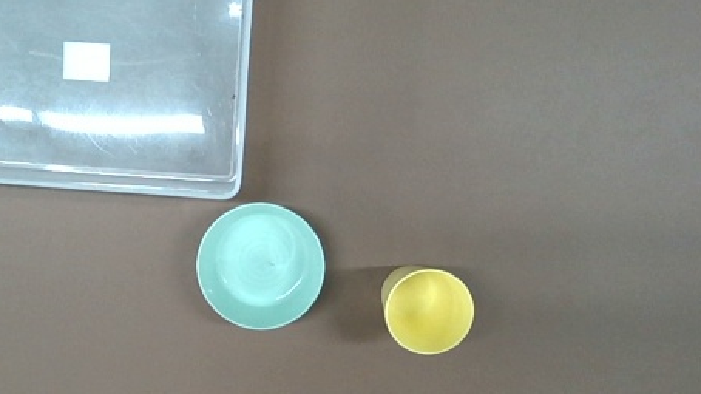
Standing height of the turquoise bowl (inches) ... 1
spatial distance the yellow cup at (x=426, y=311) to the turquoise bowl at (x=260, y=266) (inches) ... 7
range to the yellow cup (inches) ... 22
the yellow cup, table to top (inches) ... 3
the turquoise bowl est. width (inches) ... 5
